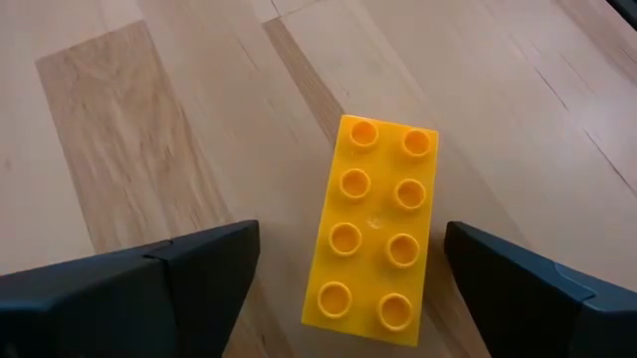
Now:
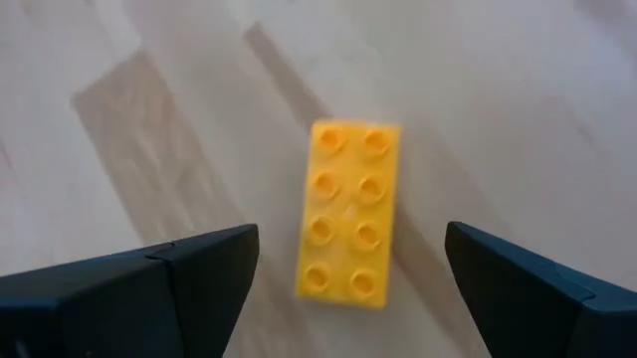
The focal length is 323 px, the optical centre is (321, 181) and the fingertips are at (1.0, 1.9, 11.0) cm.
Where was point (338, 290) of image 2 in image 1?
[361, 319]
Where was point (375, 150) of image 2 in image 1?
[414, 152]
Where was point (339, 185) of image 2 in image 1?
[370, 187]
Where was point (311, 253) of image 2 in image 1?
[328, 267]
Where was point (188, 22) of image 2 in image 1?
[201, 4]
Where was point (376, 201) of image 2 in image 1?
[414, 209]
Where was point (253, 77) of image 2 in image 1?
[266, 68]
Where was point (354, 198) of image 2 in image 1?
[386, 203]
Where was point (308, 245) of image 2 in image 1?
[325, 256]
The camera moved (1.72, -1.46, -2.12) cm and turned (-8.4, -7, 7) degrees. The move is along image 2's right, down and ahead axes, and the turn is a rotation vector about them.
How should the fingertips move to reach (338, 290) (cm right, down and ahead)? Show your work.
Same point in image 1: (361, 319)
Lens distortion: small
Corrected for the turn = (361, 319) rotated by (8.4, 7, -7) degrees = (412, 261)
Parallax in x = 412 - 338 = 74 px
Pixels from centre = 412 - 321 = 91 px
Depth = (focal length * move right - pixels from centre * move ahead) / parallax = (323 * 1.72 - 91 * (-2.12)) / 74 = (555.56 - (-192.92)) / 74 = 748.48 / 74 = 10.1 cm
Right of the camera = (x - centre x) * depth / focal length = (338 - 321) * 10.1 / 323 = 0.5 cm
Down from the camera = (y - centre y) * depth / focal length = (290 - 181) * 10.1 / 323 = 3.4 cm
From the fingertips = (right, down, depth) - fingertips = (0.5, 3.4, 10.1) - (1.0, 1.9, 11.0) = (-0.5, 1.5, -0.9) cm
Would closing now pinch that exact spot? maybe
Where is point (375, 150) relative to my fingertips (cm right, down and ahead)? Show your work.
Same point in image 1: (414, 152)
Lens distortion: small
Corrected for the turn = (414, 152) rotated by (8.4, 7, -7) degrees = (454, 86)
Parallax in x = 454 - 375 = 79 px
Pixels from centre = 454 - 321 = 133 px
Depth = (focal length * move right - pixels from centre * move ahead) / parallax = (323 * 1.72 - 133 * (-2.12)) / 79 = (555.56 - (-281.96)) / 79 = 837.52 / 79 = 10.6 cm
Right of the camera = (x - centre x) * depth / focal length = (375 - 321) * 10.6 / 323 = 1.8 cm
Down from the camera = (y - centre y) * depth / focal length = (150 - 181) * 10.6 / 323 = -1.0 cm
From the fingertips = (right, down, depth) - fingertips = (1.8, -1.0, 10.6) - (1.0, 1.9, 11.0) = (0.8, -2.9, -0.4) cm
Would closing now pinch that exact spot? no
